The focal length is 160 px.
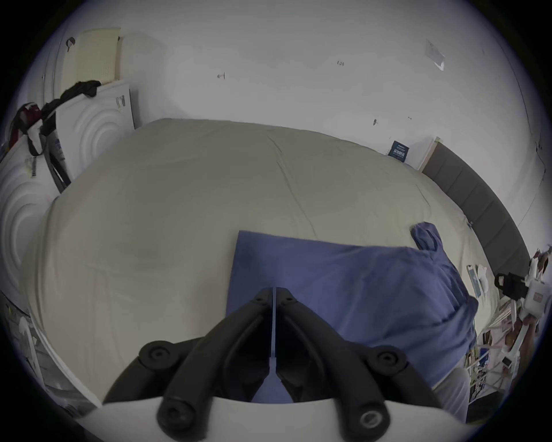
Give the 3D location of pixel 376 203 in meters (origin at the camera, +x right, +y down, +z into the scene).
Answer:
(0.289, -0.051, 0.413)

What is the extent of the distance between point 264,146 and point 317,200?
0.303 metres

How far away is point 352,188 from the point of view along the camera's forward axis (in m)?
0.441

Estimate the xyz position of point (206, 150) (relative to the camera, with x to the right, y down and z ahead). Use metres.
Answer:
(-0.222, -0.224, 0.455)

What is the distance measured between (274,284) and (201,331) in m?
0.119

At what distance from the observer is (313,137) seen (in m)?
0.737

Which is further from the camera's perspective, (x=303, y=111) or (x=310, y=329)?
(x=303, y=111)

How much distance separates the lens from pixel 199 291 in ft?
0.638

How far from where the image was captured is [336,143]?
0.738 metres

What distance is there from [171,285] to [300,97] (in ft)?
3.278

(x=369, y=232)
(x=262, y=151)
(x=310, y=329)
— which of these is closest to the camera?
(x=310, y=329)

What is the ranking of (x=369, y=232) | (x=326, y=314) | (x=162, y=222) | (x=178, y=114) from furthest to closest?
(x=178, y=114) → (x=369, y=232) → (x=162, y=222) → (x=326, y=314)

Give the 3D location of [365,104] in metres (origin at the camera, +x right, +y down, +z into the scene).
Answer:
(0.544, -0.716, 0.731)

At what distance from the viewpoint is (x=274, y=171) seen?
42.0 cm

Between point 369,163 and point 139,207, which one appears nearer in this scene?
point 139,207

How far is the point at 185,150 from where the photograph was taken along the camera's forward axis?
0.443m

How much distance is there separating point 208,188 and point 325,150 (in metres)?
0.516

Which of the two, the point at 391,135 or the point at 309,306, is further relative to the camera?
the point at 391,135

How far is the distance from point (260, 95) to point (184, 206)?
812 millimetres

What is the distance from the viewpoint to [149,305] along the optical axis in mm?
162

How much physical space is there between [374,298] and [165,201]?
0.435 m

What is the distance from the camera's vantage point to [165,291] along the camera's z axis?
0.597 feet

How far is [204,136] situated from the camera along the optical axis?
541 mm
